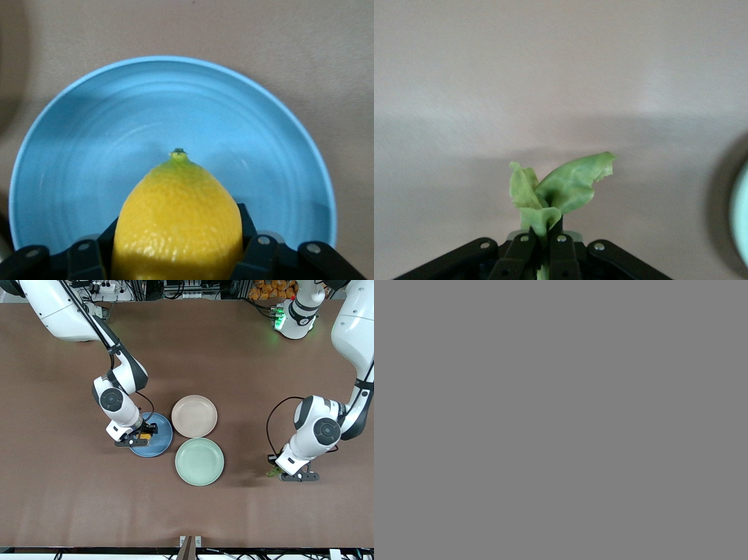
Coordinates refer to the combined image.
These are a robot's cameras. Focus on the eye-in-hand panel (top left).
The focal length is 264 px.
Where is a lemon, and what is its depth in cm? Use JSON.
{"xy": [177, 222], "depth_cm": 10.7}
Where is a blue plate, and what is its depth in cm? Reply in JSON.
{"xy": [85, 157], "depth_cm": 16.9}
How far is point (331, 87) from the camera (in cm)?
16.3
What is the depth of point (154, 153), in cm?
17.0
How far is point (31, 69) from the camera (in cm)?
17.9
